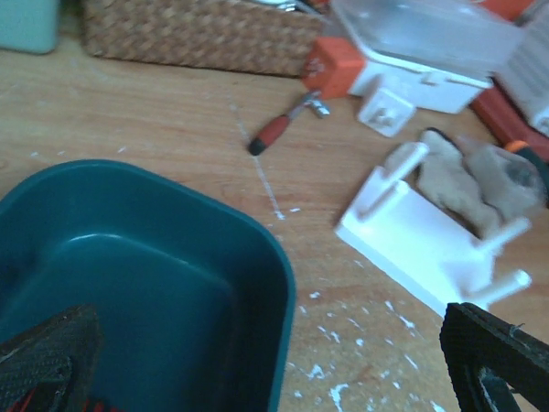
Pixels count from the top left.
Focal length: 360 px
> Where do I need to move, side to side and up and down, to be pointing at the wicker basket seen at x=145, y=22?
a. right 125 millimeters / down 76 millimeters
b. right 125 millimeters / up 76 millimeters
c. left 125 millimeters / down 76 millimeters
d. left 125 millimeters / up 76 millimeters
d. left 125 millimeters / up 76 millimeters
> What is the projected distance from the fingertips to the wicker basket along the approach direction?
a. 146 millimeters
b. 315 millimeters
b. 315 millimeters
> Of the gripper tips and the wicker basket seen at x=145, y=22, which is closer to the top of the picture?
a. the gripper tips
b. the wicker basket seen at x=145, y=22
b. the wicker basket seen at x=145, y=22
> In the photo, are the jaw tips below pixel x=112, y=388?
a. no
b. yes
a. no
